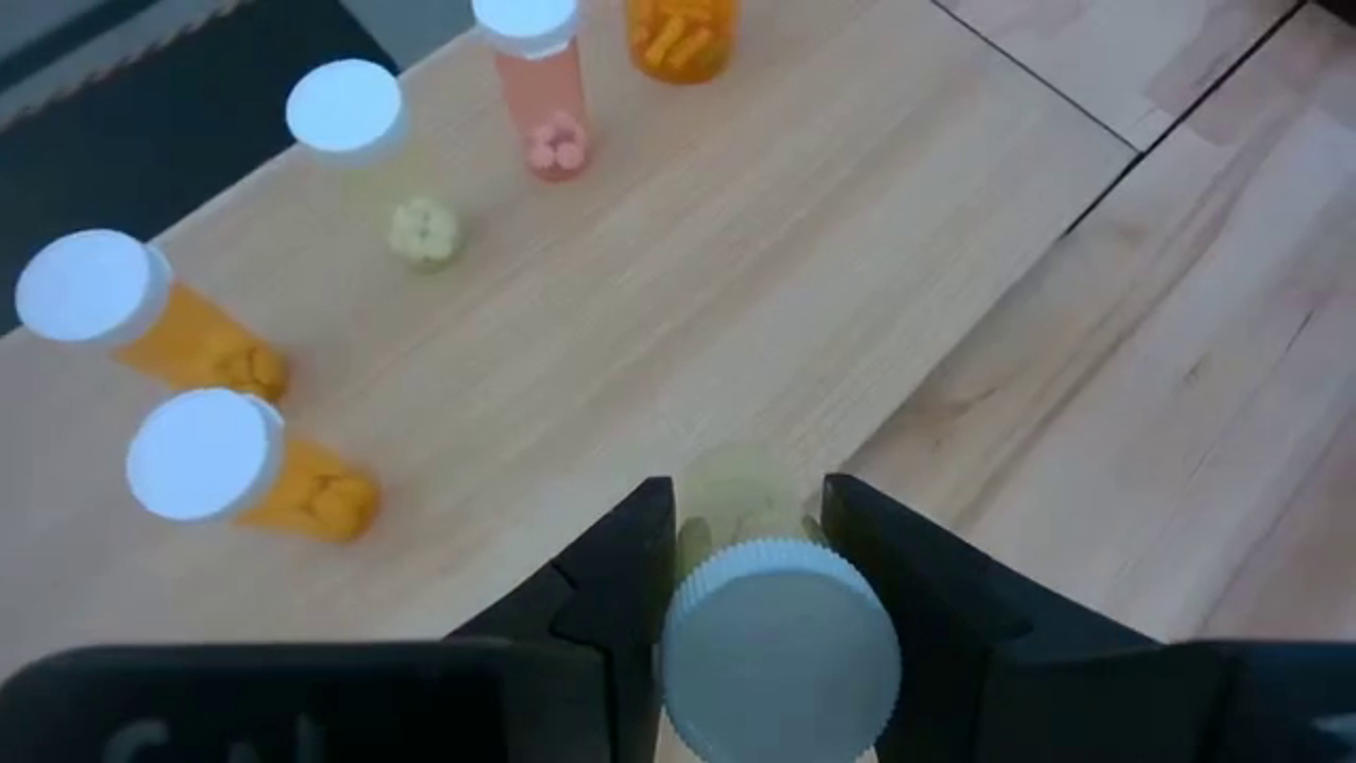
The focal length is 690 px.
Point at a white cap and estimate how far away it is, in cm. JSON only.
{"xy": [778, 649], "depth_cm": 6.9}
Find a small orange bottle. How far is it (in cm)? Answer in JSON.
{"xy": [685, 49], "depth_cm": 23.4}
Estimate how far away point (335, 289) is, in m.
0.212
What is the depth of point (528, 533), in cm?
18.8
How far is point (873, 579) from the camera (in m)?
0.082
